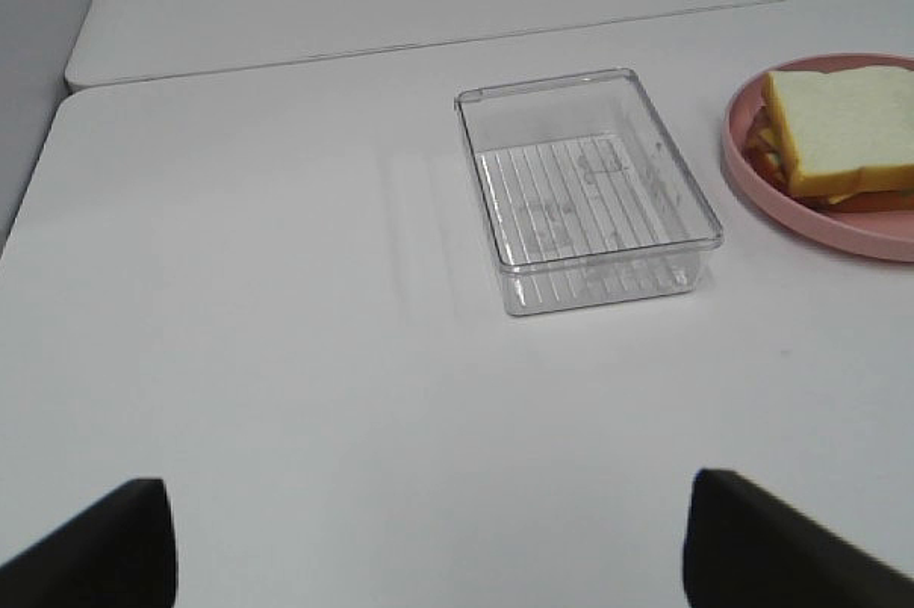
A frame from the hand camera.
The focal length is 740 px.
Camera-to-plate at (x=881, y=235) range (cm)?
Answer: 45.8
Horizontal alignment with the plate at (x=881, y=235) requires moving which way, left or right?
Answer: right
